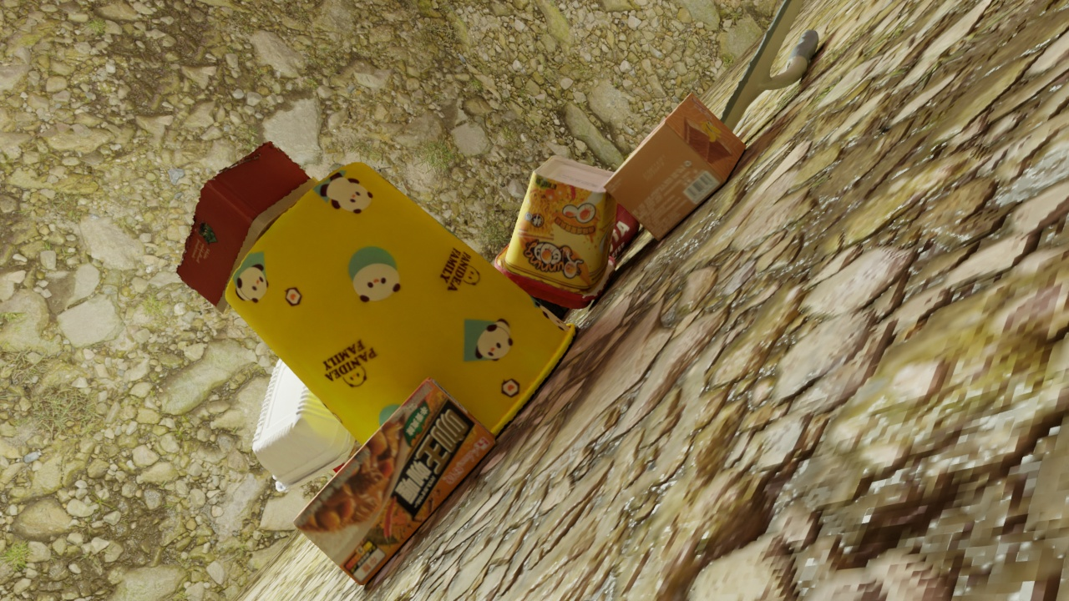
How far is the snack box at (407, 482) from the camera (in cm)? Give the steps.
Edge pixels: (465, 409), (327, 556)
Actual size ≈ 15.8 cm
Size in pixels = √((465 − 327)² + (556 − 409)²) = 202 px
Focal length ≈ 770 px
Depth = focal length × actual size / size in pixels = 770 × 15.8 / 202 = 60.2 cm
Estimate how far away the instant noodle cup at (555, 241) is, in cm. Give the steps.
Edge pixels: (596, 167), (538, 298)
Actual size ≈ 14.8 cm
Size in pixels = √((596 − 538)² + (298 − 167)²) = 143 px
Depth = focal length × actual size / size in pixels = 770 × 14.8 / 143 = 79.7 cm
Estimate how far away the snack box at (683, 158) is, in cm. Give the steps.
Edge pixels: (722, 122), (631, 214)
Actual size ≈ 12.3 cm
Size in pixels = √((722 − 631)² + (214 − 122)²) = 129 px
Depth = focal length × actual size / size in pixels = 770 × 12.3 / 129 = 73.4 cm
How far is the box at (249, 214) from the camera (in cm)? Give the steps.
Edge pixels: (284, 152), (187, 286)
Actual size ≈ 15.3 cm
Size in pixels = √((284 − 187)² + (286 − 152)²) = 165 px
Depth = focal length × actual size / size in pixels = 770 × 15.3 / 165 = 71.4 cm
